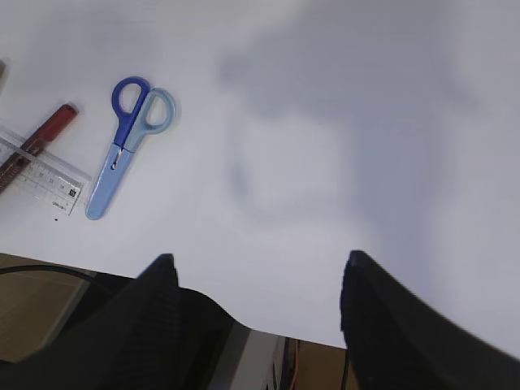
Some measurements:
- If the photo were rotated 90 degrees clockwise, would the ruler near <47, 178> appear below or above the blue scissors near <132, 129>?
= above
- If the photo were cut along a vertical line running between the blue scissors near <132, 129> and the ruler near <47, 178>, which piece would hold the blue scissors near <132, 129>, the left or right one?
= right
